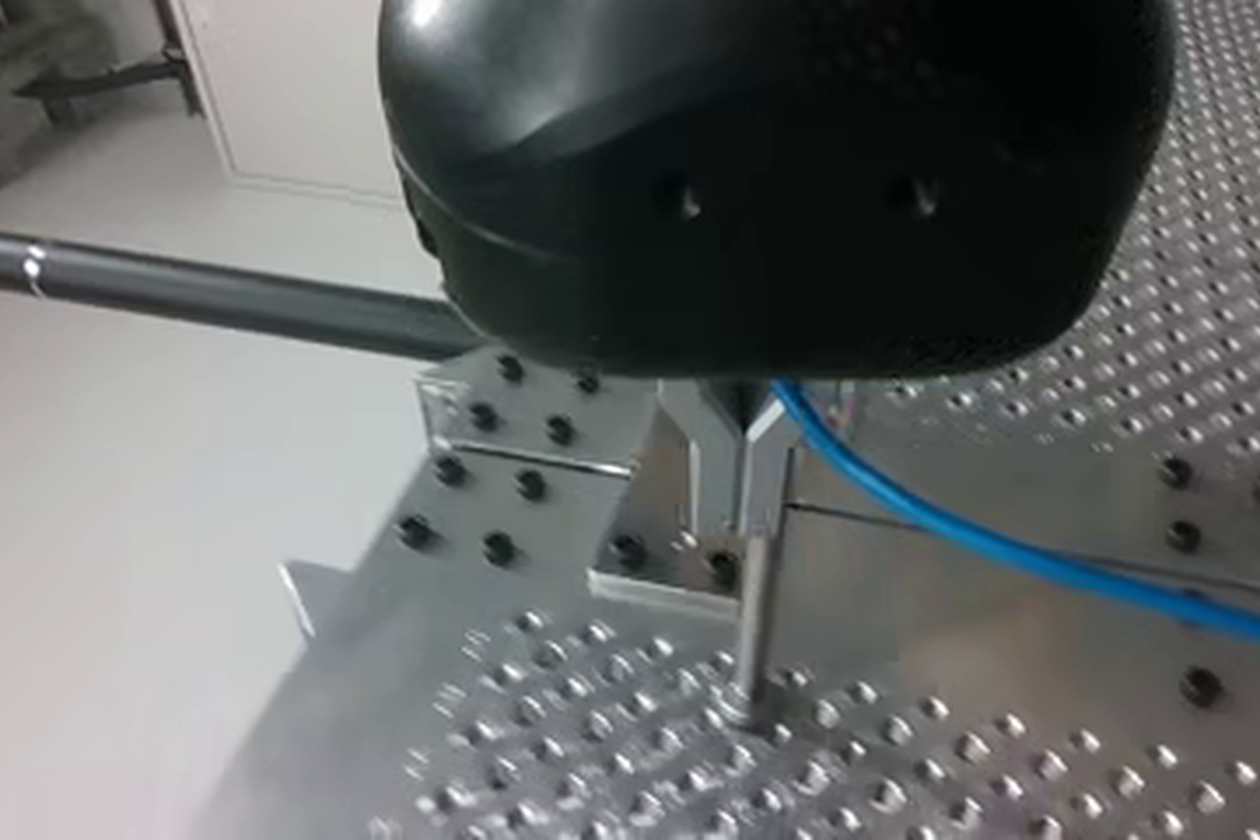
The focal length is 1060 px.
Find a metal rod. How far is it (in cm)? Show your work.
Pixel: (320, 313)
Endpoints: (186, 318), (195, 263)
Span in the image = sqrt((195 - 186)**2 + (318 - 263)**2) = 56 px
Real span ~ 2.7 cm
Distance from the camera = focal length * real span / span in the image = 1060 * 2.7 / 56 = 51.1 cm
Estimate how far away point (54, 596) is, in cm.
122.7
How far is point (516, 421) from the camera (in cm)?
39.6
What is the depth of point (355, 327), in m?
0.496
